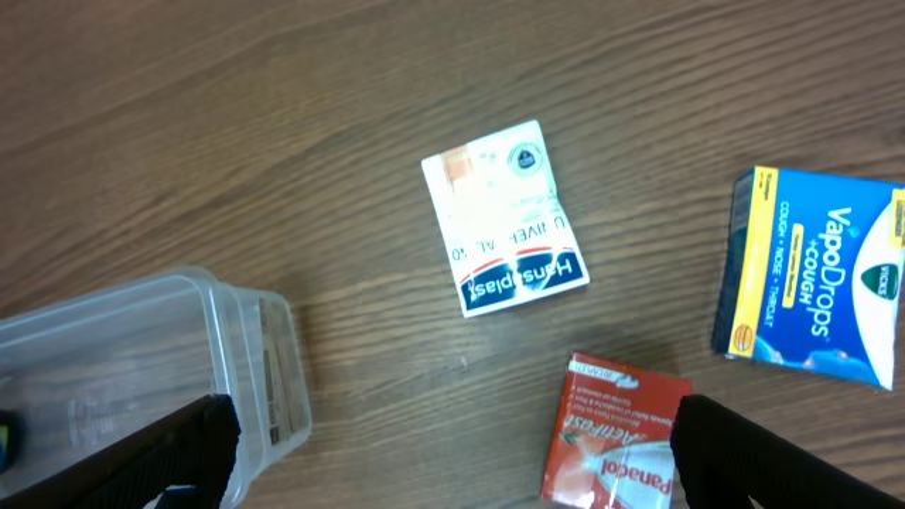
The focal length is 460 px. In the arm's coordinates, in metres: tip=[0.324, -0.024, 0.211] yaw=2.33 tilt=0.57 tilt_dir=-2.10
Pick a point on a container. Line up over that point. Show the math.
Container: at (115, 355)
Going straight down, the gripper lands at: (507, 342)
Gap right in the picture ≈ -0.318 m
Gap up in the picture ≈ -0.018 m
Picture right, in the arm's axes = (cos(yaw), sin(yaw)) = (cos(2.33), sin(2.33)) = (-0.688, 0.725)
Picture up, in the arm's axes = (-sin(yaw), cos(yaw)) = (-0.725, -0.688)
Move = gap right × picture right + gap up × picture up = -0.318 × (-0.688, 0.725) + (-0.018) × (-0.725, -0.688) = (0.232, -0.218) m
Goal = tip + move = (0.324, -0.024) + (0.232, -0.218) = (0.556, -0.242) m
Length of the move = √(0.232² + (-0.218)²) = 0.318 m
Lined up before moving (within 0.02 m)? 0.318 ≥ 0.02, so no
